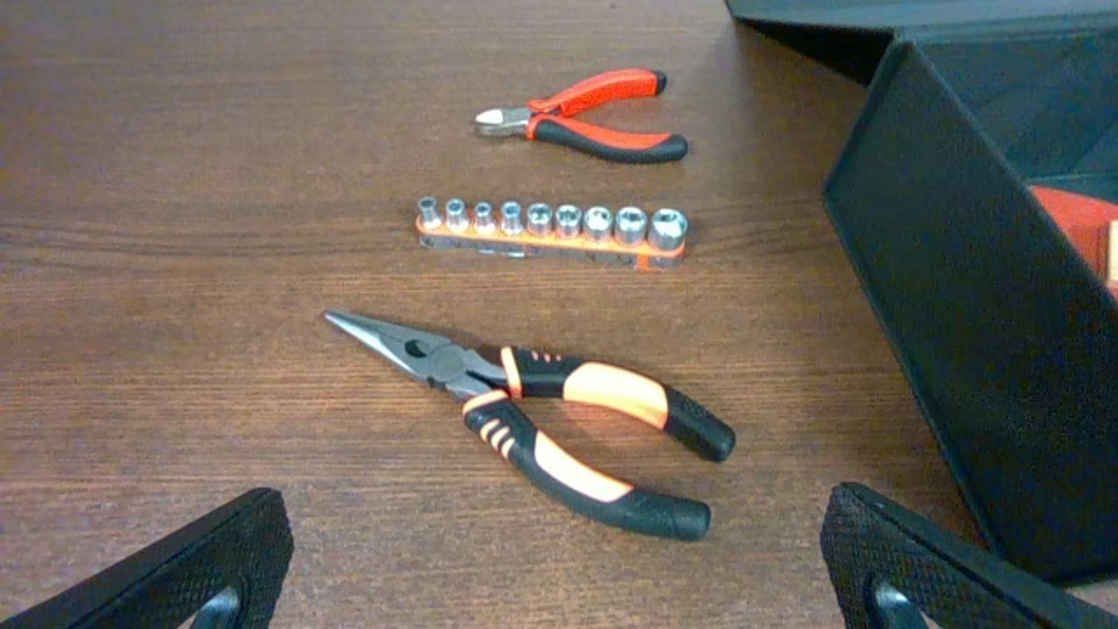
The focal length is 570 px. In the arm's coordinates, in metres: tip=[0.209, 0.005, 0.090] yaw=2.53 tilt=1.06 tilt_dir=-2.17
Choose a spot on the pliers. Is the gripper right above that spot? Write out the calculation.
Pliers: at (517, 373)
Spot straight below the gripper: (561, 605)
Offset right in the image: about -0.017 m
Offset up in the image: about 0.076 m
Image right, in the arm's axes = (cos(yaw), sin(yaw)) = (cos(2.53), sin(2.53)) = (-0.819, 0.574)
Image up, in the arm's axes = (-sin(yaw), cos(yaw)) = (-0.574, -0.819)
Move = offset right * image right + offset up * image up = -0.017 * (-0.819, 0.574) + 0.076 * (-0.574, -0.819) = (-0.030, -0.072) m
Target = tip + move = (0.209, 0.005) + (-0.030, -0.072) = (0.179, -0.067) m
Length of the move = sqrt((-0.030)^2 + (-0.072)^2) = 0.078 m
Lined up (within 0.02 m)? 0.078 >= 0.02, so no
